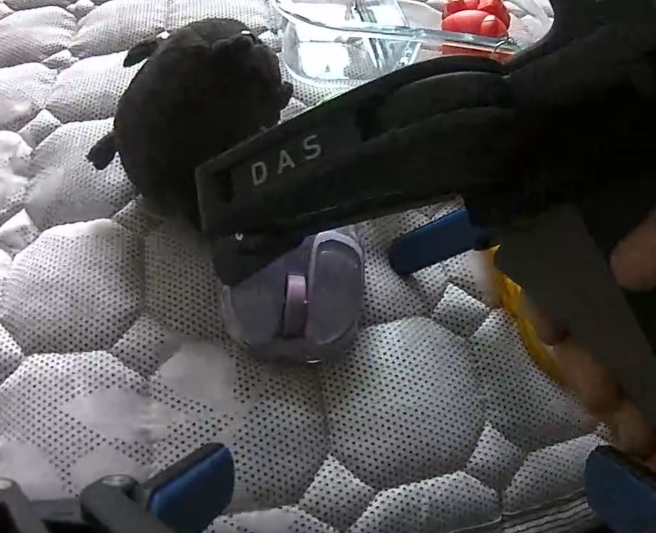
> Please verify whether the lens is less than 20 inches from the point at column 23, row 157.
yes
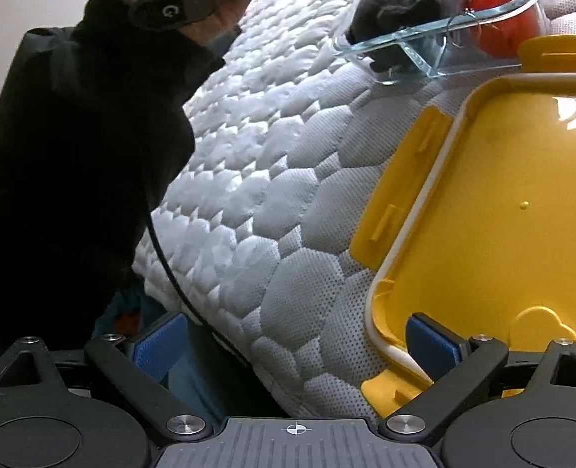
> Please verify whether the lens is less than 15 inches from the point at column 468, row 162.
yes
